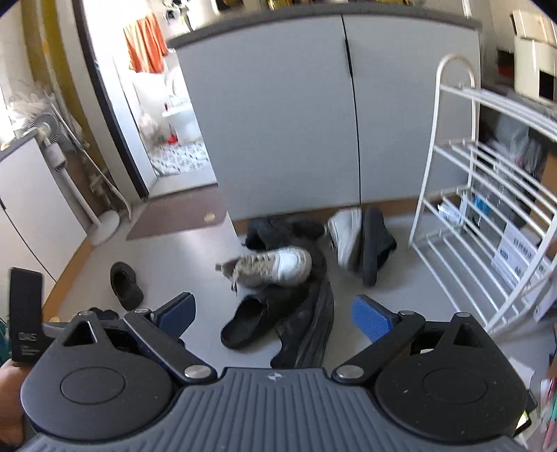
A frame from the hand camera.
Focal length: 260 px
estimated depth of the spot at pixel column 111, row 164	131.1 cm
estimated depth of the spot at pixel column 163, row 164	203.6 cm
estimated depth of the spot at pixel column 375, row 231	75.6 cm
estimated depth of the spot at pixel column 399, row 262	77.1 cm
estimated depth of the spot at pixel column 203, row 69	60.6 cm
